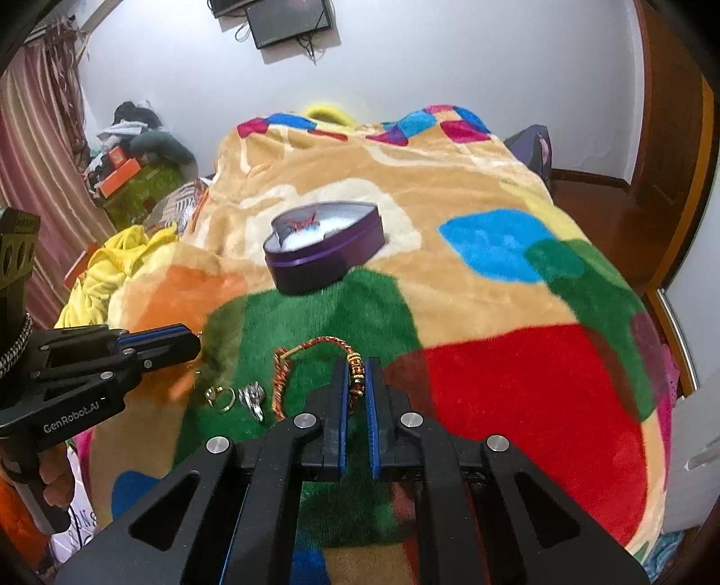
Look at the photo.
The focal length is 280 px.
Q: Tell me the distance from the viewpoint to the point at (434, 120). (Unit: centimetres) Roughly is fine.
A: 60
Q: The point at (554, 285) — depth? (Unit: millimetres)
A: 155
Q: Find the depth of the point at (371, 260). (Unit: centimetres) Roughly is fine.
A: 22
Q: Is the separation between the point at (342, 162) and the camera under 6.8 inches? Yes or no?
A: No
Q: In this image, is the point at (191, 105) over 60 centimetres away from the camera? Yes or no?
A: Yes
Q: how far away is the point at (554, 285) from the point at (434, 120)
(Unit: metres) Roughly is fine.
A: 0.64
